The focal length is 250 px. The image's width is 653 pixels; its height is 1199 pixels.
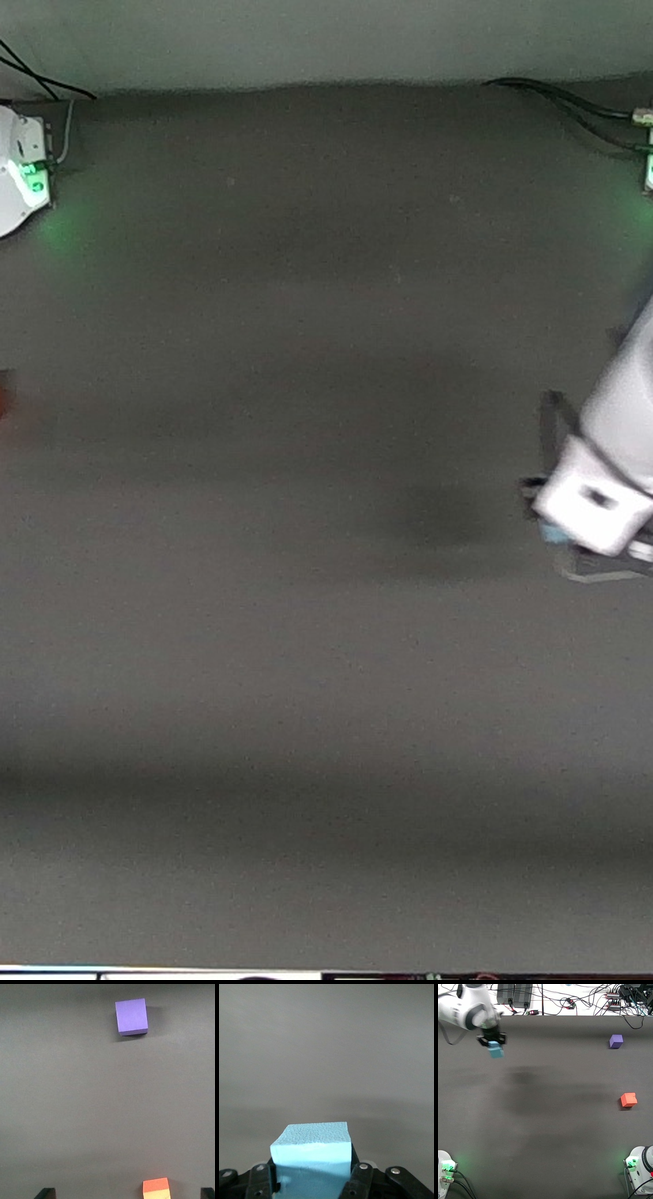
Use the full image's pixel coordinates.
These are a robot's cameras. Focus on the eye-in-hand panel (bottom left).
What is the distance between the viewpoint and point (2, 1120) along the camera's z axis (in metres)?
0.642

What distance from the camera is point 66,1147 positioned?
24.53 inches

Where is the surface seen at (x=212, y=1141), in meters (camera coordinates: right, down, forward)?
(0.254, 0.121, 0.566)

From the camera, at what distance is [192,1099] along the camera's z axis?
0.565m

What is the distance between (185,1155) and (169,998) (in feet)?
1.218

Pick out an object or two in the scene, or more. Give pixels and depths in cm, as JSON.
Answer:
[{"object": "purple block", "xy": [131, 1016], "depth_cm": 52.3}, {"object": "orange block", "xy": [158, 1198], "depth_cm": 54.2}]

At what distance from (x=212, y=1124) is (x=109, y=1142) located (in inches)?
10.08

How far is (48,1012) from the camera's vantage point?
601mm

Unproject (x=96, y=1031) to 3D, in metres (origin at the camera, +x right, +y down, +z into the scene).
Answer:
(-0.024, -0.138, 0.588)

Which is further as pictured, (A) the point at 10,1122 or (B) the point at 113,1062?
(A) the point at 10,1122

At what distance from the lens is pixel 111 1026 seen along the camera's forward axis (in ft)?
1.907

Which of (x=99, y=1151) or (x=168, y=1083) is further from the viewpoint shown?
(x=99, y=1151)

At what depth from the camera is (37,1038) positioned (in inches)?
24.03

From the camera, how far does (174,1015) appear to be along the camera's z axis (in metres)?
0.557

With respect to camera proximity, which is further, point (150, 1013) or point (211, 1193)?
point (150, 1013)

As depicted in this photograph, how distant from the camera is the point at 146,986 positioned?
56.2cm

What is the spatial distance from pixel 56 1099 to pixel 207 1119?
369 millimetres

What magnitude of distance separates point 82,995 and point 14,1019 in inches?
6.72
